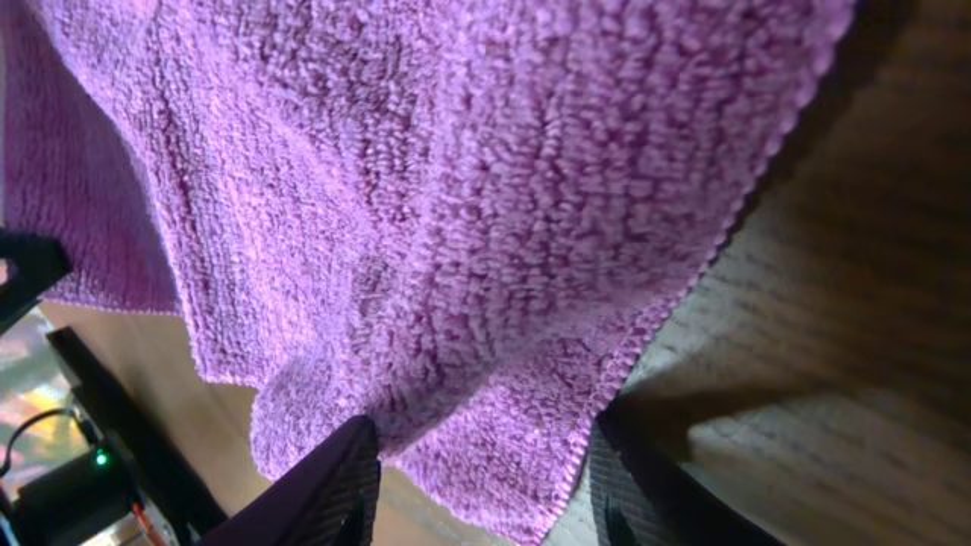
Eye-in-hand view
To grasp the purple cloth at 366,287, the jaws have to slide left.
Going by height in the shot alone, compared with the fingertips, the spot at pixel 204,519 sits lower.
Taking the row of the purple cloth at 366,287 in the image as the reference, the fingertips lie below it.
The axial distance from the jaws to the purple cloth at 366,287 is 3 cm.
